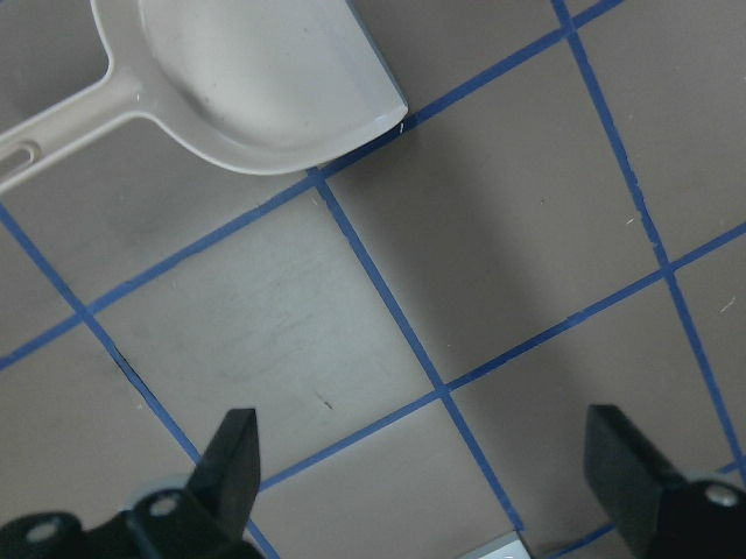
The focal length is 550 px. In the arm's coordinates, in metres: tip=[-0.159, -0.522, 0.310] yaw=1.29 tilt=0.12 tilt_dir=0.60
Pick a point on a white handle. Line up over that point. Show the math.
White handle: pixel (86, 115)
Where the gripper would land: (368, 217)
Gap right in the image ~ -0.194 m
Gap up in the image ~ 0.089 m
Image right, in the arm's axes = (cos(yaw), sin(yaw)) = (cos(1.29), sin(1.29)) = (0.277, 0.961)
Image up, in the arm's axes = (-sin(yaw), cos(yaw)) = (-0.961, 0.277)
Move = gap right * image right + gap up * image up = -0.194 * (0.277, 0.961) + 0.089 * (-0.961, 0.277) = (-0.139, -0.162) m
New position = tip + move = (-0.159, -0.522) + (-0.139, -0.162) = (-0.298, -0.684) m
Distance to move = sqrt((-0.139)**2 + (-0.162)**2) = 0.213 m
Lined up already (within 0.02 m)? 0.213 >= 0.02, so no
